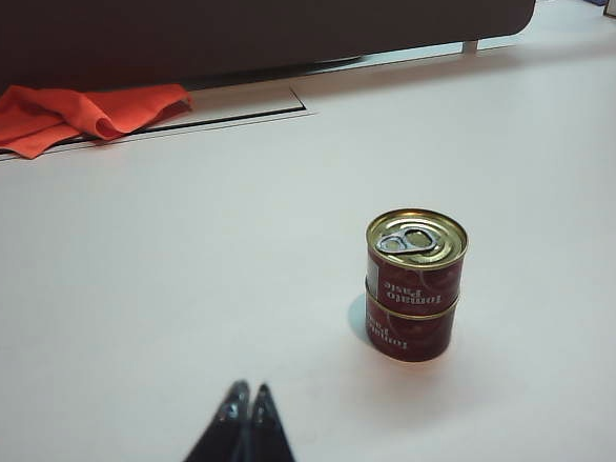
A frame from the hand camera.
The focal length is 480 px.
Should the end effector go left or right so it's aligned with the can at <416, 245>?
right

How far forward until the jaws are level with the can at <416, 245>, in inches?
5.9 inches

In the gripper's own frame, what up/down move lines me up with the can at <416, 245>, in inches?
down 2.4 inches

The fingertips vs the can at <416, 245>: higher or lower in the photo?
lower

